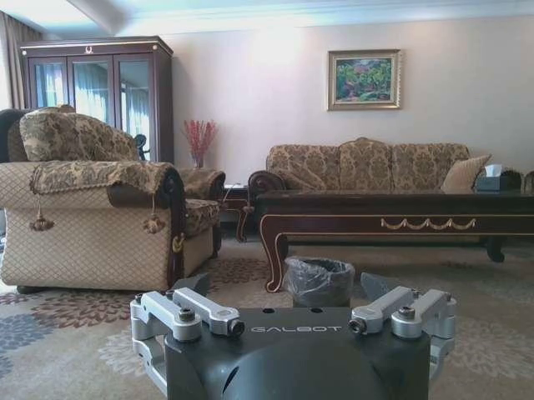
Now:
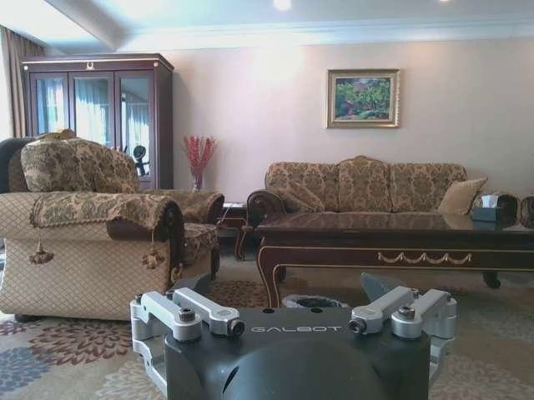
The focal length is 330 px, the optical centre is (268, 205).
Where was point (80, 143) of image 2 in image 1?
[79, 117]
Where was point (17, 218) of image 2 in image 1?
[17, 186]
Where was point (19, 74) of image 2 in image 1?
[18, 59]
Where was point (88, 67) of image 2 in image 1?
[87, 51]
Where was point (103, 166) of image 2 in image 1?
[103, 141]
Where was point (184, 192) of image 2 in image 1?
[185, 170]
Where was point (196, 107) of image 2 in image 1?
[196, 92]
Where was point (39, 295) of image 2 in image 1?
[41, 265]
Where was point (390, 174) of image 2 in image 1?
[391, 155]
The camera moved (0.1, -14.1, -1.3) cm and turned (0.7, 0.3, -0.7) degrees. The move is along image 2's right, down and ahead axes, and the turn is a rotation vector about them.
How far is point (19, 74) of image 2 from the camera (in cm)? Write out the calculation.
In image 1: (18, 59)
Lens distortion: small
With the camera's turn undone = (18, 59) rotated by (-0.7, -0.3, 0.7) degrees = (18, 60)
Disparity in y = 60 - 74 = -14 px
Pixels from centre = 60 - 205 = -145 px
Depth = (focal length · move down - pixels from centre · move ahead) / disparity = (330 · (-14.1) - (-145) · (-1.3)) / (-14) = (-4653 - 188.5) / (-14) = -4841.5 / (-14) = 345.8 cm
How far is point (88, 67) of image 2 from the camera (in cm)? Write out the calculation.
In image 1: (87, 51)
Lens distortion: small
With the camera's turn undone = (87, 51) rotated by (-0.7, -0.3, 0.7) degrees = (88, 53)
Disparity in y = 53 - 67 = -14 px
Pixels from centre = 53 - 205 = -152 px
Depth = (focal length · move down - pixels from centre · move ahead) / disparity = (330 · (-14.1) - (-152) · (-1.3)) / (-14) = (-4653 - 197.6) / (-14) = -4850.6 / (-14) = 346.5 cm
